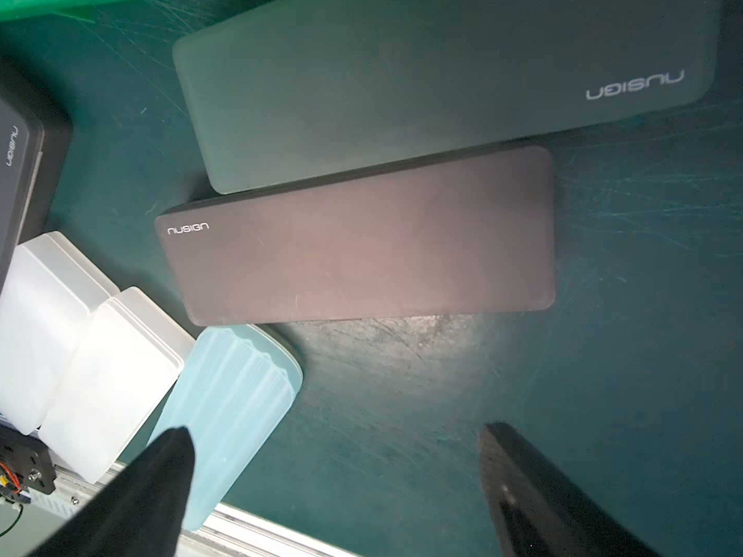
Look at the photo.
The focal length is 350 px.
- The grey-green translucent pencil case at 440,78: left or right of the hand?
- right
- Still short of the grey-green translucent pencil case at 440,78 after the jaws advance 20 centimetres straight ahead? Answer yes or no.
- no
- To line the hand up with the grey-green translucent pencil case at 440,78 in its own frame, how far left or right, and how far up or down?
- right 4.2 centimetres, up 8.5 centimetres
